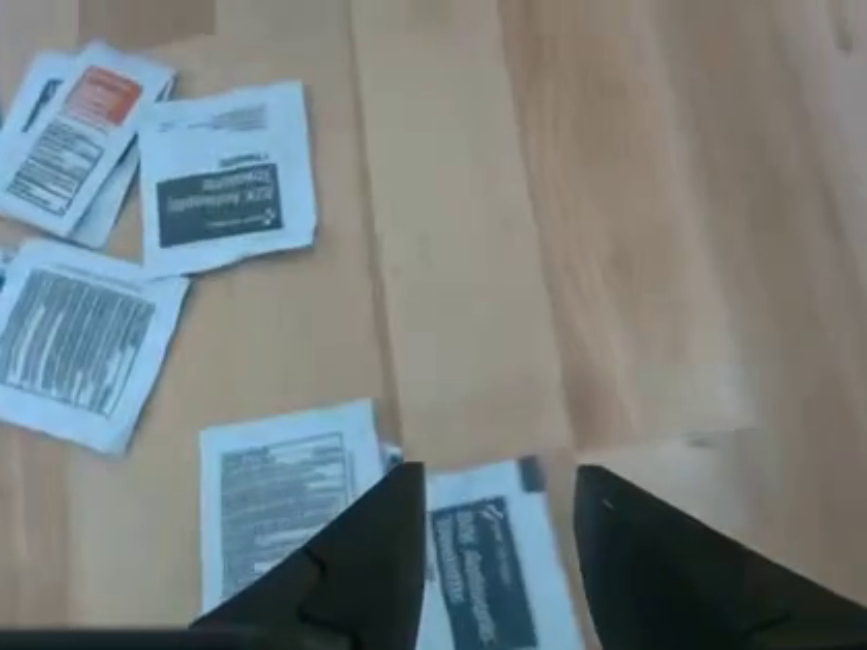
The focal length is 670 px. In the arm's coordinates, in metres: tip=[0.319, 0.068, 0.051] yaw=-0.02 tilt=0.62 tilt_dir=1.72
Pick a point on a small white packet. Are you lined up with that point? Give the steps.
Small white packet: pixel (61, 373)
Going straight down, the gripper lands at: (509, 505)
Gap right in the picture ≈ -0.123 m
Gap up in the picture ≈ 0.036 m
Picture right, in the arm's axes = (cos(yaw), sin(yaw)) = (cos(-0.02), sin(-0.02)) = (1.000, -0.020)
Picture up, in the arm's axes = (-sin(yaw), cos(yaw)) = (0.020, 1.000)
Move = gap right × picture right + gap up × picture up = -0.123 × (1.000, -0.020) + 0.036 × (0.020, 1.000) = (-0.122, 0.038) m
Goal = tip + move = (0.319, 0.068) + (-0.122, 0.038) = (0.197, 0.106) m
Distance to move = √((-0.122)² + 0.038²) = 0.128 m
Lined up (within 0.02 m)? 0.128 ≥ 0.02, so no
